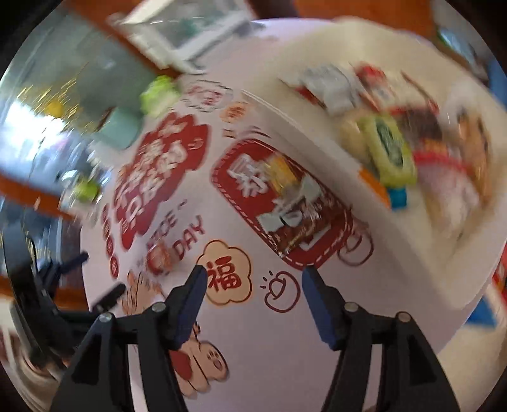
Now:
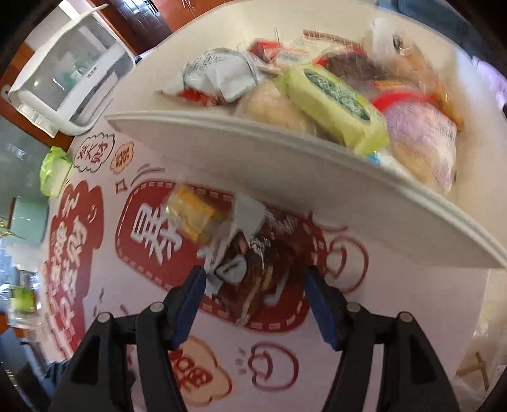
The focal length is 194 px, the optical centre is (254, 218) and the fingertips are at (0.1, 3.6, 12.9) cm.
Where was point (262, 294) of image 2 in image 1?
[301, 239]
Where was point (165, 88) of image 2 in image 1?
[285, 78]
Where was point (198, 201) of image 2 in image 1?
[287, 168]
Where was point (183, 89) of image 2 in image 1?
[298, 85]
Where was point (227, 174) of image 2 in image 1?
[309, 159]
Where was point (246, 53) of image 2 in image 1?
[353, 76]
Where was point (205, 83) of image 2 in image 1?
[316, 91]
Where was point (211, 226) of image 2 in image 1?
[290, 187]
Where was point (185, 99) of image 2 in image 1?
[298, 93]
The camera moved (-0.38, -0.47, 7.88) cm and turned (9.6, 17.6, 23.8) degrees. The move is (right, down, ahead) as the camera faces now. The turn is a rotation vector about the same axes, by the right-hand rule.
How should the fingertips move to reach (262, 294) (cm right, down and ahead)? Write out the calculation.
In image 1: (301, 239)
Lens distortion: too large to triangulate
Depth by eye ~ 11.7 cm
Right of the camera ~ 0.5 cm
Down from the camera ~ 4.8 cm
Offset = (right, down, depth) - fingertips = (0.5, 4.8, 11.7) - (0.1, 3.6, 12.9) = (0.4, 1.2, -1.2) cm
Between the fingers? yes
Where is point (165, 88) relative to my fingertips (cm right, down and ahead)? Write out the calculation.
In image 1: (285, 78)
Lens distortion: significant, but it mostly cancels in the depth
Without the rotation = (285, 78) rotated by (-9.6, -17.6, -23.8) degrees = (177, 129)
Shift in y = 129 - 88 = 41 px
Pixels from centre = 129 - 218 = -89 px
Depth = (focal length * move down - pixels from centre * move ahead) / shift = (194 * (-0.47) - (-89) * 7.88) / 41 = (-91.18 - (-701.32)) / 41 = 610.14 / 41 = 14.9 cm
Right of the camera ~ -9.0 cm
Down from the camera ~ -13.2 cm
Offset = (right, down, depth) - fingertips = (-9.0, -13.2, 14.9) - (0.1, 3.6, 12.9) = (-9.1, -16.8, 2.0) cm
Between the fingers? no
